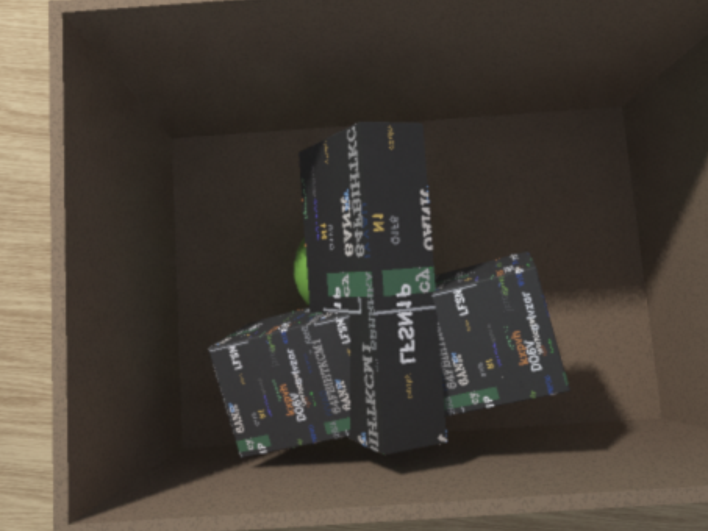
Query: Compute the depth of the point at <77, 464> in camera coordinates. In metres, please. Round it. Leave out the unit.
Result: 0.32
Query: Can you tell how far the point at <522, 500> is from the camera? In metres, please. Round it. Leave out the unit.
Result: 0.31
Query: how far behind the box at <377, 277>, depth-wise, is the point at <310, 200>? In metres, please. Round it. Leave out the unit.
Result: 0.07
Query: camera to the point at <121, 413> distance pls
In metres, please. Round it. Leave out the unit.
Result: 0.39
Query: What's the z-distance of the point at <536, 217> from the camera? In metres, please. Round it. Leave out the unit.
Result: 0.54
